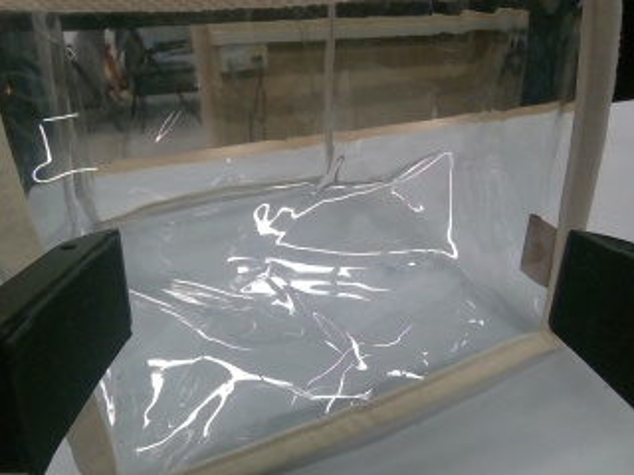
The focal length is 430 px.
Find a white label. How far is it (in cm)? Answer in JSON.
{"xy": [535, 250], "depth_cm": 20.4}
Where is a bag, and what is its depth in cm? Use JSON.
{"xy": [300, 287], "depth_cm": 25.5}
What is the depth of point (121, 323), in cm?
8.7
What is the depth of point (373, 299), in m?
0.243
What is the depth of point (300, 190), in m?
0.376
